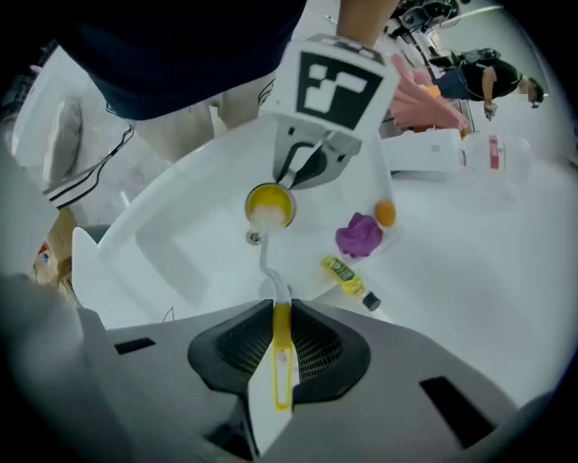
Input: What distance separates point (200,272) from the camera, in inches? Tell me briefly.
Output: Somewhere near 16.4 in.
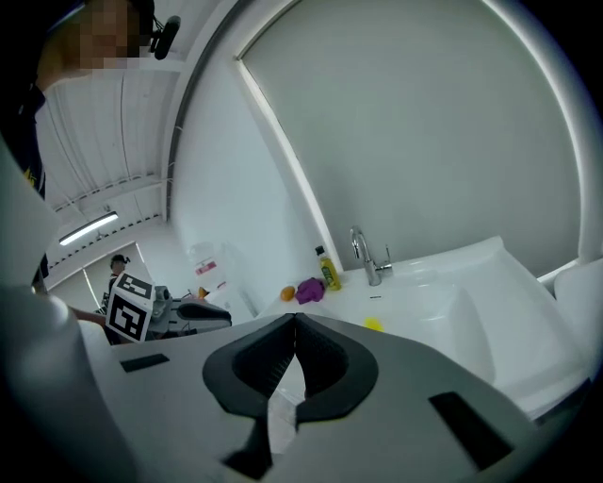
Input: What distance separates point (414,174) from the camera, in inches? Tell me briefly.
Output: Somewhere near 18.6 in.
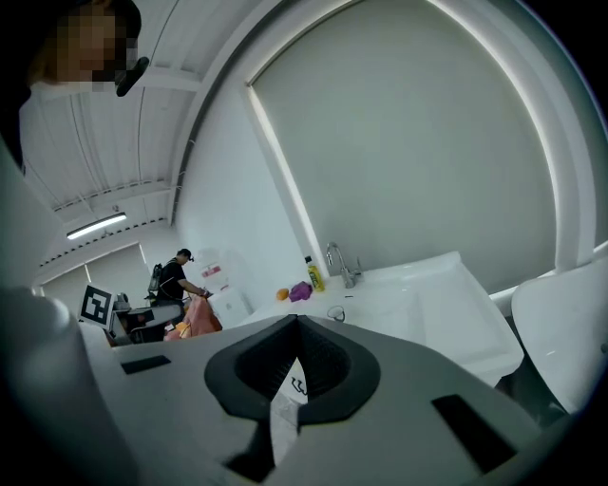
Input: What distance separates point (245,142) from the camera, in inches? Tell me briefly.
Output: Somewhere near 35.0 in.
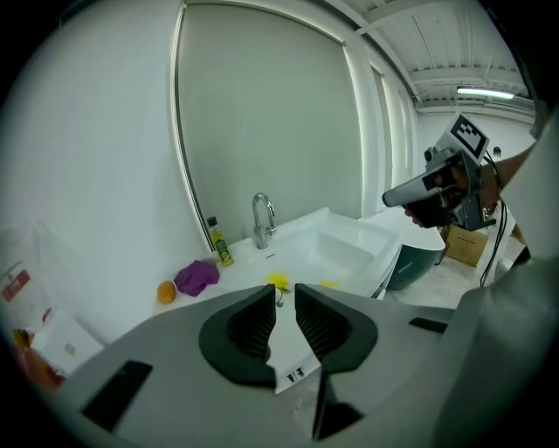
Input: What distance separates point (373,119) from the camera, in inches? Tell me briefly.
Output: Somewhere near 39.9 in.
